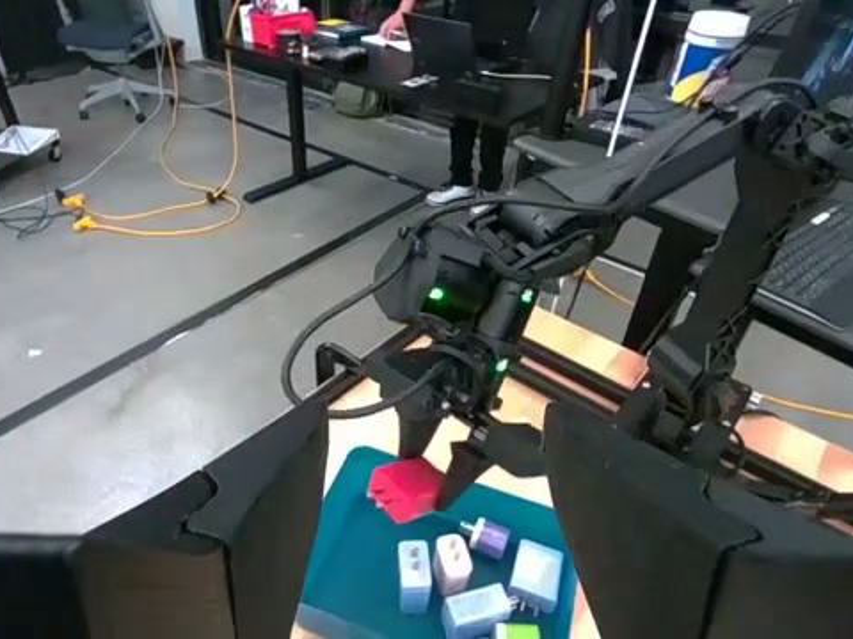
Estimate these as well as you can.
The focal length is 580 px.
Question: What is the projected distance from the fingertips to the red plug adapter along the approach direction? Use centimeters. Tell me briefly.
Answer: Roughly 34.4 centimetres.

